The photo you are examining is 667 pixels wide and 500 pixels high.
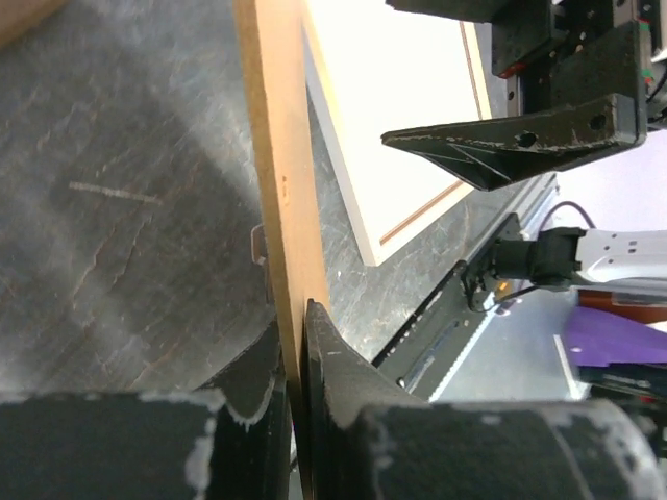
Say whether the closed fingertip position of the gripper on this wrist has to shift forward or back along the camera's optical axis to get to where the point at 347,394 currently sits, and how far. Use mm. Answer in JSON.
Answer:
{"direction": "back", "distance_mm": 75}

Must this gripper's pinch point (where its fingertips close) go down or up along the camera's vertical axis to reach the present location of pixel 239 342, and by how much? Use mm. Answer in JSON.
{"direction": "down", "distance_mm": 67}

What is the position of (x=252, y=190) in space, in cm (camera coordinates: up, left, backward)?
(5.7, 7.7, -42.3)

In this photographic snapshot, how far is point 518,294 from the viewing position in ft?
2.454

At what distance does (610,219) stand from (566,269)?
374 millimetres

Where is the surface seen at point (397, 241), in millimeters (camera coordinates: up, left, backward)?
(11, -77, -555)

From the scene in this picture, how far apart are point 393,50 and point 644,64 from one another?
0.388 meters

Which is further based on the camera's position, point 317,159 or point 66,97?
point 317,159

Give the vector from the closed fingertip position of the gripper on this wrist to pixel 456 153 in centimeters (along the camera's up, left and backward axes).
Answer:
(7.6, -8.3, -12.2)

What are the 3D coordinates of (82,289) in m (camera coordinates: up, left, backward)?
(-0.029, 0.184, -0.320)

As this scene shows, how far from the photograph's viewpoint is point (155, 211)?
0.357m

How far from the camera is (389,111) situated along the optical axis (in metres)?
0.561

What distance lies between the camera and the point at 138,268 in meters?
0.348

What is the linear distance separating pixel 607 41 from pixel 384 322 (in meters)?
0.397

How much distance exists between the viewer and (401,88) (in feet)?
1.888

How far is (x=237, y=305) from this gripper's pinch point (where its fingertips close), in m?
0.280

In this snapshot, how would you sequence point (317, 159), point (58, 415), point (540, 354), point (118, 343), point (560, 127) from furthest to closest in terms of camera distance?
point (540, 354), point (317, 159), point (118, 343), point (560, 127), point (58, 415)

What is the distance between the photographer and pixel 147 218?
0.352 meters

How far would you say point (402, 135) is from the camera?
26.8 cm

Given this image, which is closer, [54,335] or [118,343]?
[54,335]

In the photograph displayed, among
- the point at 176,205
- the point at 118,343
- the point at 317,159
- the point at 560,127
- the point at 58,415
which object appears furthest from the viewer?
the point at 317,159

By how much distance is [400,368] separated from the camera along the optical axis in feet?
1.948

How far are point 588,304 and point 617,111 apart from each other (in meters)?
0.975

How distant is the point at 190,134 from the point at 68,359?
201 millimetres

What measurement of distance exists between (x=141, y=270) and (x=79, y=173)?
0.085 meters

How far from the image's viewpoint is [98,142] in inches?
12.76

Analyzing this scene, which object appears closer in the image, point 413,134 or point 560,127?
point 560,127
